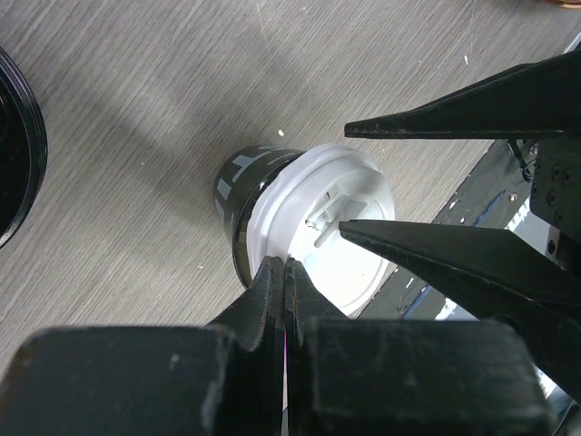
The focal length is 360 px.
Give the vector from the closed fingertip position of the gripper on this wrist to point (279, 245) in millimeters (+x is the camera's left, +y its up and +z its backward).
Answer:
(2, 8, 6)

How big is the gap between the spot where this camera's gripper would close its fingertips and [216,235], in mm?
124

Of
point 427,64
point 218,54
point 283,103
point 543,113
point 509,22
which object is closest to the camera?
point 543,113

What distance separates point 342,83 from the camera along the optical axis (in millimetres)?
265

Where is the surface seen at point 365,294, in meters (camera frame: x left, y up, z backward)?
(-0.039, -0.040, -0.190)

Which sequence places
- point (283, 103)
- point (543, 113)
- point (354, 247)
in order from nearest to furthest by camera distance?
point (543, 113)
point (354, 247)
point (283, 103)

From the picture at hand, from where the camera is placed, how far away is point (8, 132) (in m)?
0.169

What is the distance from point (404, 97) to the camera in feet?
0.969

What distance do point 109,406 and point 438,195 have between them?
36.3 centimetres

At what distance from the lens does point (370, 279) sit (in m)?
0.187

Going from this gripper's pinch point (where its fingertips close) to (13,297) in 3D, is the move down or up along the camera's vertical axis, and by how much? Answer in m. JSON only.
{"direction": "down", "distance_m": 0.029}

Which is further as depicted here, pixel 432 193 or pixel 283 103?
pixel 432 193

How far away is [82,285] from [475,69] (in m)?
0.363

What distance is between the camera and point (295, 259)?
139 mm

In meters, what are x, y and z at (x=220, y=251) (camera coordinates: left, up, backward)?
(0.053, -0.023, -0.268)

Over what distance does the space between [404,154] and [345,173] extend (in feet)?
0.620

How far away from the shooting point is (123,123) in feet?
0.689

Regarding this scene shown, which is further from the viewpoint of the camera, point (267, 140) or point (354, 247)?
point (267, 140)

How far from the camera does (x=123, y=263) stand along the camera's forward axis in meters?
0.238

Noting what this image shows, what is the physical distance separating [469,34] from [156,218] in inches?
11.72

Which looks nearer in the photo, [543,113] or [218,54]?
[543,113]

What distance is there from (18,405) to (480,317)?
124mm

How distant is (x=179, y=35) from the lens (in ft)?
0.681

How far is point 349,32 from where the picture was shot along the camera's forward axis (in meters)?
0.254

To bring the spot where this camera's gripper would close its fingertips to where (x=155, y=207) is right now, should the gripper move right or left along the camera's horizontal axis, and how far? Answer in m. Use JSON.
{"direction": "left", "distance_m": 0.086}

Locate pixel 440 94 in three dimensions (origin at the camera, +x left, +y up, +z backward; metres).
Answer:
(-0.132, 0.110, -0.312)

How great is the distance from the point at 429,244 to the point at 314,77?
16.4 centimetres
